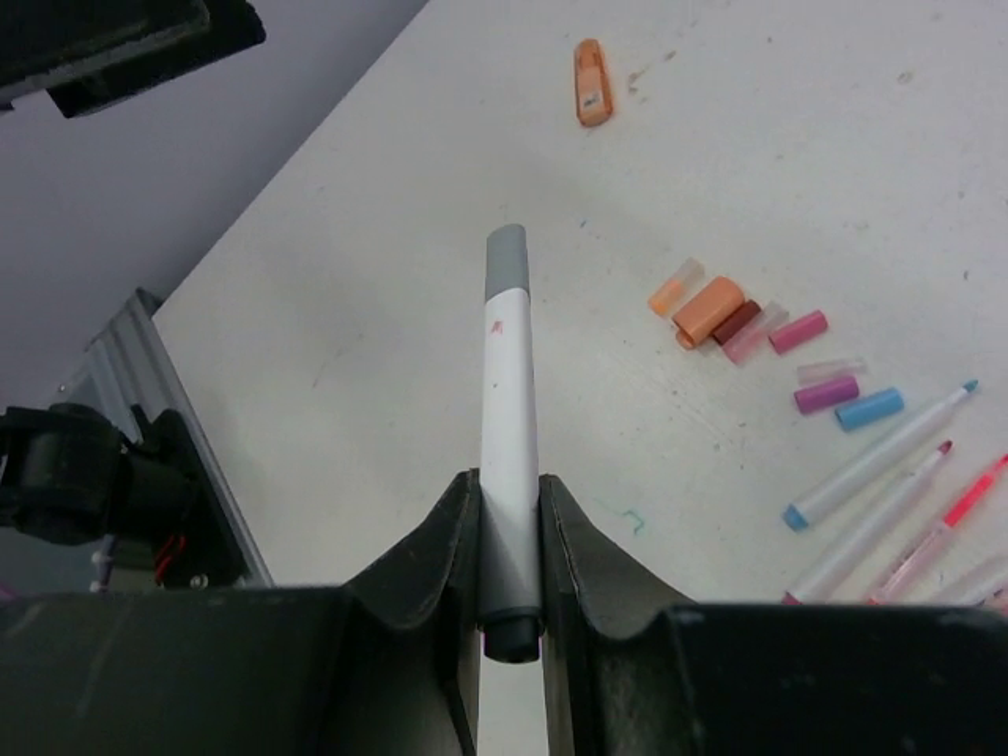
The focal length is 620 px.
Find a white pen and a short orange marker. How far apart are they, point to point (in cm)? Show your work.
White pen: pixel (507, 396), depth ≈ 14.0 cm
Short orange marker: pixel (591, 82), depth ≈ 47.4 cm
Gap in the image plane ≈ 24.4 cm
Depth gap = 47.4 - 14.0 = 33.4 cm
Total distance = √(gap in the image plane² + depth gap²) = √(24.4² + 33.4²) = 41.4 cm
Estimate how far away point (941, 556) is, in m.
0.282
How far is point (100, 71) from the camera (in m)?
0.209
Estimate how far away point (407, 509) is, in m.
0.428
